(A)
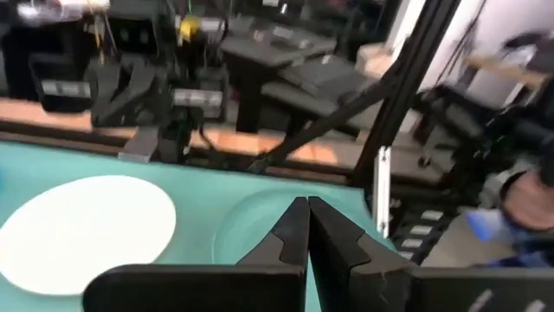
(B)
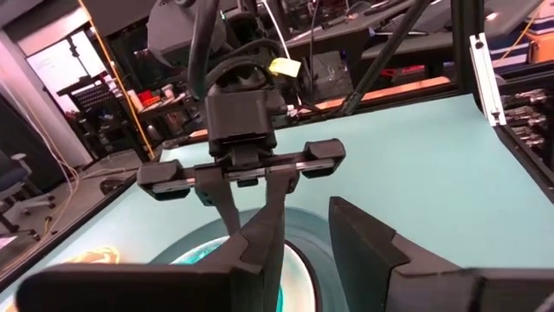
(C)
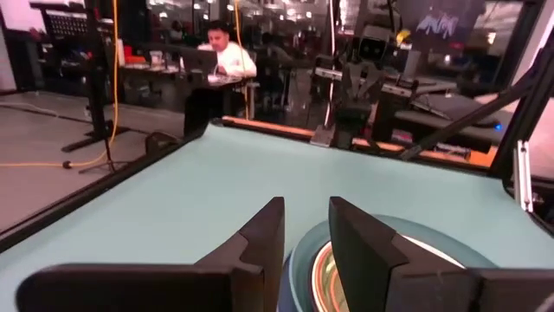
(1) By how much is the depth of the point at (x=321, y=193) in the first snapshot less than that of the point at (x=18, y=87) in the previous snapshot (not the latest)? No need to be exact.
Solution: 3000 mm.
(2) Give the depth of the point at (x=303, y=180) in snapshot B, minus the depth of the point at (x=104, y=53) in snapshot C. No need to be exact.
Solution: -1590 mm.
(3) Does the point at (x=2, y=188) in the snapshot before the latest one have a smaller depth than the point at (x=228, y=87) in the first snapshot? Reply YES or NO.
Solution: NO.
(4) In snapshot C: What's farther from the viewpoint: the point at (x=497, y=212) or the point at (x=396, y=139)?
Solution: The point at (x=396, y=139).
